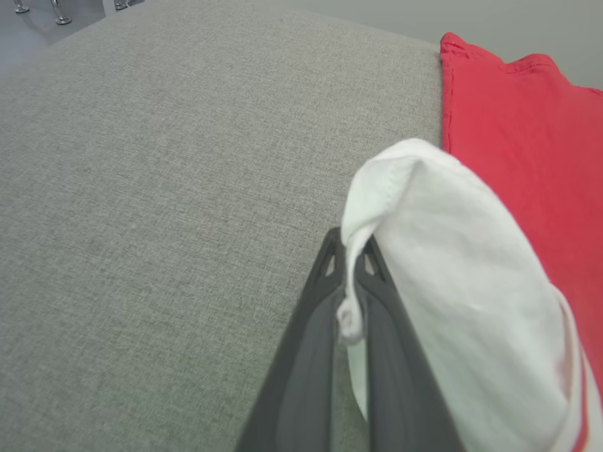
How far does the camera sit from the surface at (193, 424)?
Somewhere near 12.4 centimetres.
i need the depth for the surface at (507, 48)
46.8 centimetres from the camera.
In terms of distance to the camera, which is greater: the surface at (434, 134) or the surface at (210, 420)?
The surface at (434, 134) is deeper.
